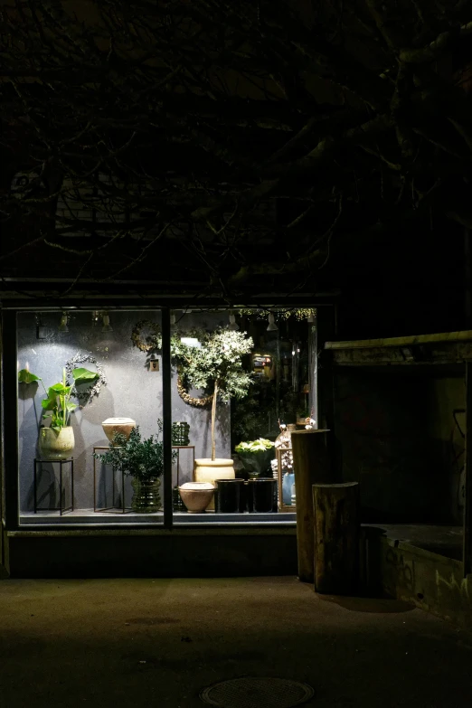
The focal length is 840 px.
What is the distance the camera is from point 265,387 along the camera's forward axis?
11805 mm

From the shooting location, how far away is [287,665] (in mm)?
7328

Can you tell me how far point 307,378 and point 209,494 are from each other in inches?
82.2

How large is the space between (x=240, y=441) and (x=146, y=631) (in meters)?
3.86

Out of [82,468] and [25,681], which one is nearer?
[25,681]

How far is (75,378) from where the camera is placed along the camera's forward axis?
39.1ft

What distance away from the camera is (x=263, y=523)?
11117 mm

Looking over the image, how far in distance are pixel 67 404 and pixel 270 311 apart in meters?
3.18

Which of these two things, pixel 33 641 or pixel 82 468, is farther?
pixel 82 468

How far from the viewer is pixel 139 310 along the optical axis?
11.6m

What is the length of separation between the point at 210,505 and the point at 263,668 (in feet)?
14.5

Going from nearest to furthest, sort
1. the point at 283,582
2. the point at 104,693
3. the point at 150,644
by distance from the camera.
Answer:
the point at 104,693
the point at 150,644
the point at 283,582

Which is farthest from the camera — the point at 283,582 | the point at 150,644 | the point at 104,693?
the point at 283,582

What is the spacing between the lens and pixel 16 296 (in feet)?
36.8

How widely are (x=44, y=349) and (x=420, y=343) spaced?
17.4 ft

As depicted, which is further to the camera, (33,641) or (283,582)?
(283,582)

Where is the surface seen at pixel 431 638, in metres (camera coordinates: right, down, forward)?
(1.88, 2.73, 8.09)

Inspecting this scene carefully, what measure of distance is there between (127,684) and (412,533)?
4.59 meters

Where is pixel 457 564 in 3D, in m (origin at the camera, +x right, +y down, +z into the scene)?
(2.23, 2.11, 8.46)

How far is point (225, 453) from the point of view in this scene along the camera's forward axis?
469 inches

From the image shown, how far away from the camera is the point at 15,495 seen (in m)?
11.4

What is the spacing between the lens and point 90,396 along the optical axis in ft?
39.2

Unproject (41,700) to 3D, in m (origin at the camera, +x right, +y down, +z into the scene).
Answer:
(-1.52, 2.71, 6.59)
